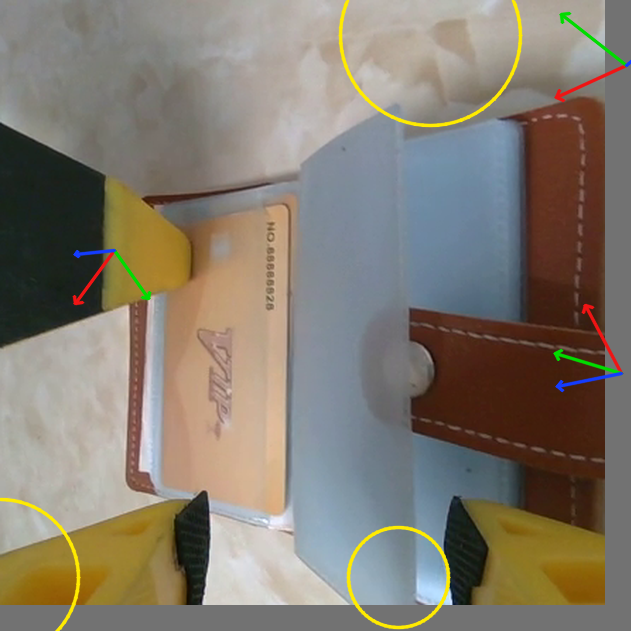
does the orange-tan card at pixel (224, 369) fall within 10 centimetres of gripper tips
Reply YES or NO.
YES
